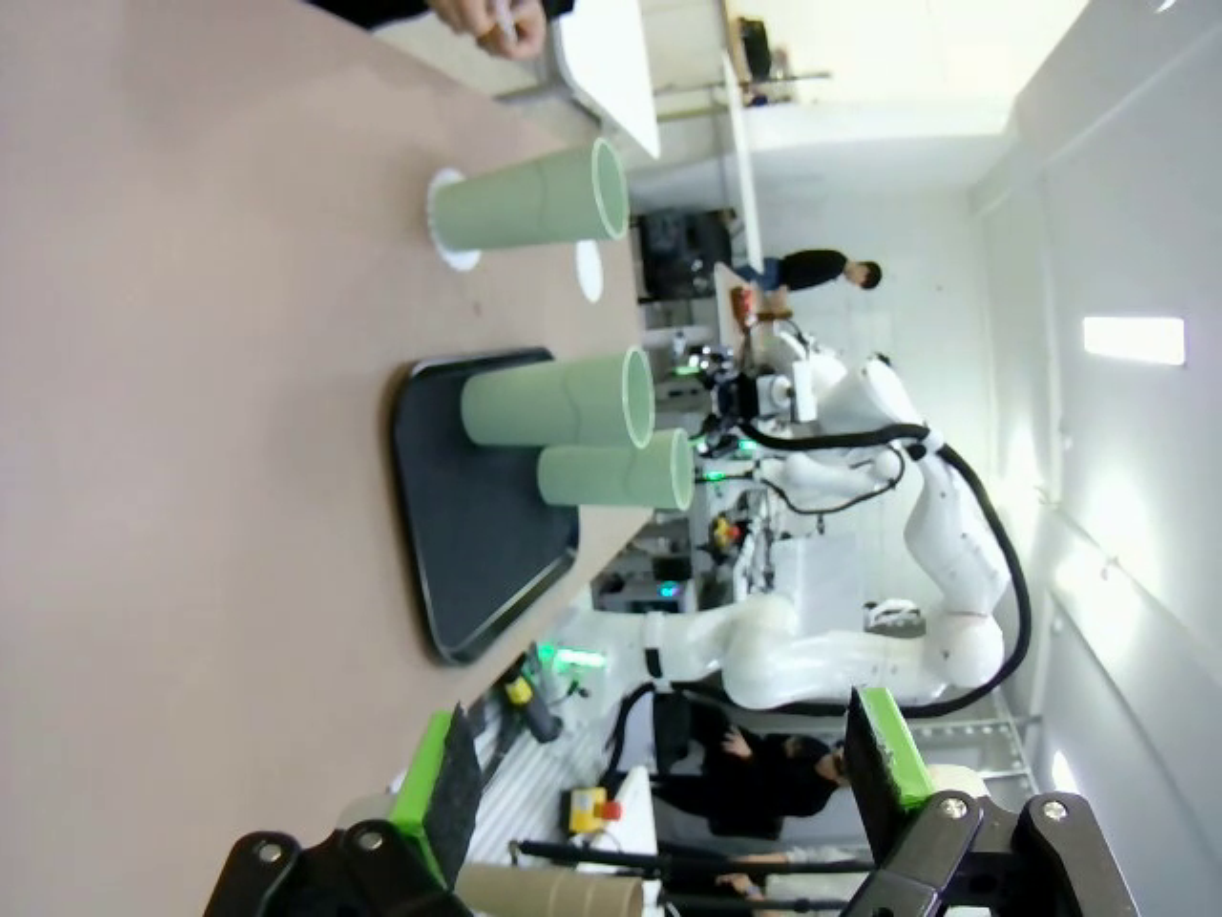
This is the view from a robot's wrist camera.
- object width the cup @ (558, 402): 7 cm
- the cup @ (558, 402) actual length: 18 cm
